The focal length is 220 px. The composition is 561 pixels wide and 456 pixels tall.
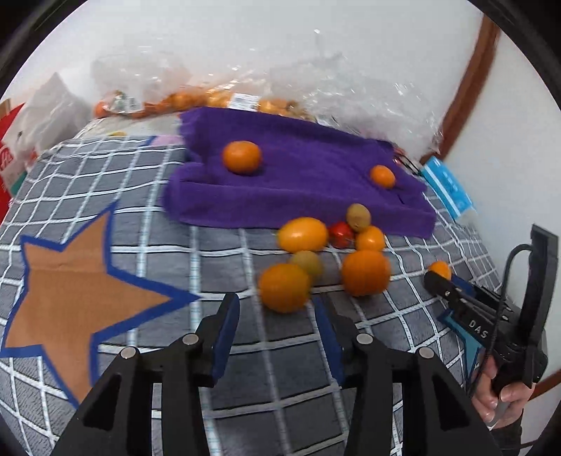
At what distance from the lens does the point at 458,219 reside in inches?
13.07

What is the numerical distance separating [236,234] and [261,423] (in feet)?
0.466

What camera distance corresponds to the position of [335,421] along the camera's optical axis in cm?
10.1

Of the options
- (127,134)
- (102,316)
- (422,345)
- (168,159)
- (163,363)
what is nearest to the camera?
(163,363)

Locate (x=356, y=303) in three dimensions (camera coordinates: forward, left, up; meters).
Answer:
(0.165, -0.065, -0.049)

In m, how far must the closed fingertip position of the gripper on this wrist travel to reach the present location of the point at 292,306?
0.011

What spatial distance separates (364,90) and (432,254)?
1.087ft

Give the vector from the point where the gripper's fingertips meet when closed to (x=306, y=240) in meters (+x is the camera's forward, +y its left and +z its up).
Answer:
(0.038, -0.023, 0.037)

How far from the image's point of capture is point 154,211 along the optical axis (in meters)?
0.162

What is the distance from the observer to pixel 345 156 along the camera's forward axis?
1.099 feet

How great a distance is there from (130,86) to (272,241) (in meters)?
0.343

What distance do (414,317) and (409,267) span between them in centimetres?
6.6

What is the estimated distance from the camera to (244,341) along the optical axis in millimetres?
123

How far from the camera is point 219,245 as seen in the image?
0.167 m

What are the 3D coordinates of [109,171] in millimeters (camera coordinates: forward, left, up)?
(186, 196, 85)

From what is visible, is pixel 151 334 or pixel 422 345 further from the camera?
pixel 422 345

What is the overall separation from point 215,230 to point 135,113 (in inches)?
12.02

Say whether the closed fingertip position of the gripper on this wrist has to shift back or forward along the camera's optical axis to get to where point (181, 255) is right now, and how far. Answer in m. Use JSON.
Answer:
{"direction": "forward", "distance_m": 0.019}

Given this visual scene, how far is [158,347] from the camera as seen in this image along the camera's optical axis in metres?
0.104

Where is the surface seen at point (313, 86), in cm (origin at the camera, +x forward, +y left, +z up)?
(35.6, -7.6, 32.6)

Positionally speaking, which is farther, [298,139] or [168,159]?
[298,139]

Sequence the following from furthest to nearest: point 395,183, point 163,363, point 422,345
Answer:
point 395,183
point 422,345
point 163,363

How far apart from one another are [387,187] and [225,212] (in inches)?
9.99

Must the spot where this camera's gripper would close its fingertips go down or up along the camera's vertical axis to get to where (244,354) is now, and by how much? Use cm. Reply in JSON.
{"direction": "down", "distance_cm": 3.2}

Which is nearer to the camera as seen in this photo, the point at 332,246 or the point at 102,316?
the point at 102,316

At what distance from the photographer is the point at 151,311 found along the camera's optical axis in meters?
0.117

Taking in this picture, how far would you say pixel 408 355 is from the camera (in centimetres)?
6.2
